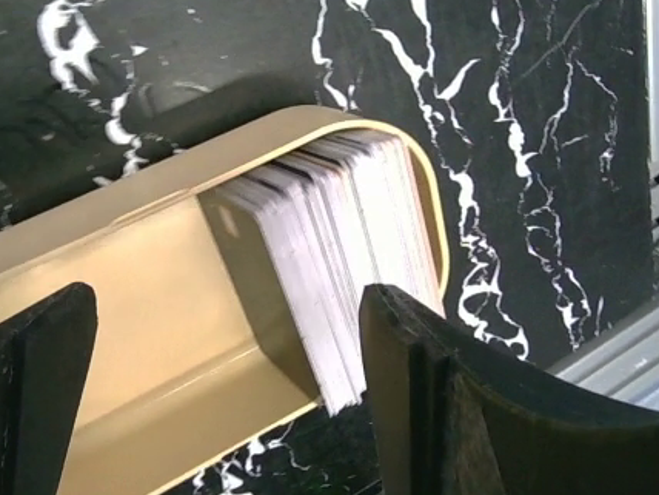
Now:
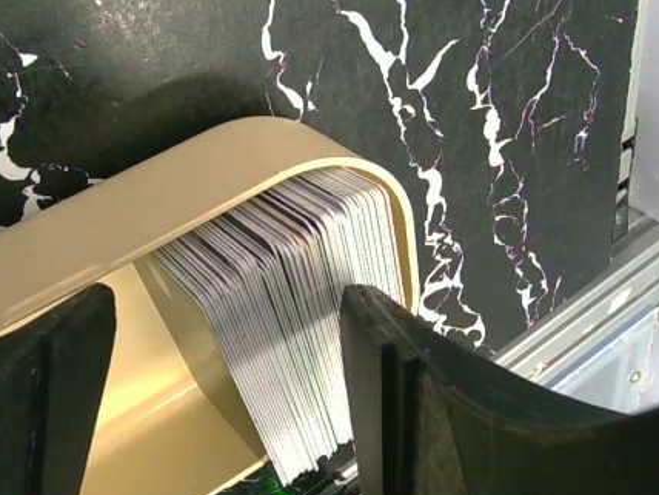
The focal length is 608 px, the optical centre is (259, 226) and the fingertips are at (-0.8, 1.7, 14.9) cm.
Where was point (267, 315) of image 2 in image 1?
[311, 235]
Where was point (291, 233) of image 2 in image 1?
[329, 169]
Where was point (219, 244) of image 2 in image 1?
[271, 179]
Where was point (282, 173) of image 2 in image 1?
[322, 128]
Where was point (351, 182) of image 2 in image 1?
[378, 136]
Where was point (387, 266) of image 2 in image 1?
[411, 218]
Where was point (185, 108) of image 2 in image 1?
[252, 99]
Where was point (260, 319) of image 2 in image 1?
[306, 238]
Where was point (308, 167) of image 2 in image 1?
[343, 126]
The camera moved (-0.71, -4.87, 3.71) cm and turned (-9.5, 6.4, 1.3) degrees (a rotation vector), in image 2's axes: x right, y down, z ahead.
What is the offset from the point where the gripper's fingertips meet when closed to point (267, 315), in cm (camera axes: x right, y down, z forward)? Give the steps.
Same point in image 1: (311, 235)
Lens distortion: small
Without the rotation = (311, 235) rotated by (9.5, -6.4, -1.3) degrees = (242, 133)
Parallax in y = 133 - 315 = -182 px
Pixels from centre = 133 - 226 = -93 px
Depth = (focal length * move down - pixels from centre * move ahead) / parallax = (608 * (-4.87) - (-93) * 3.71) / (-182) = (-2960.96 - (-345.03)) / (-182) = -2615.93 / (-182) = 14.4 cm
Right of the camera = (x - centre x) * depth / focal length = (267 - 259) * 14.4 / 608 = 0.2 cm
Down from the camera = (y - centre y) * depth / focal length = (315 - 226) * 14.4 / 608 = 2.1 cm
From the fingertips = (right, down, depth) - fingertips = (0.2, 2.1, 14.4) - (-0.8, 1.7, 14.9) = (1.0, 0.4, -0.5) cm
Is that point where the fingertips would close? yes
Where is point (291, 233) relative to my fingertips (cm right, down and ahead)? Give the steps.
Same point in image 1: (329, 169)
Lens distortion: small
Without the rotation = (329, 169) rotated by (9.5, -6.4, -1.3) degrees = (259, 65)
Parallax in y = 65 - 233 = -168 px
Pixels from centre = 65 - 226 = -161 px
Depth = (focal length * move down - pixels from centre * move ahead) / parallax = (608 * (-4.87) - (-161) * 3.71) / (-168) = (-2960.96 - (-597.31)) / (-168) = -2363.65 / (-168) = 14.1 cm
Right of the camera = (x - centre x) * depth / focal length = (291 - 259) * 14.1 / 608 = 0.7 cm
Down from the camera = (y - centre y) * depth / focal length = (233 - 226) * 14.1 / 608 = 0.2 cm
From the fingertips = (right, down, depth) - fingertips = (0.7, 0.2, 14.1) - (-0.8, 1.7, 14.9) = (1.5, -1.5, -0.8) cm
Is that point where the fingertips would close? maybe
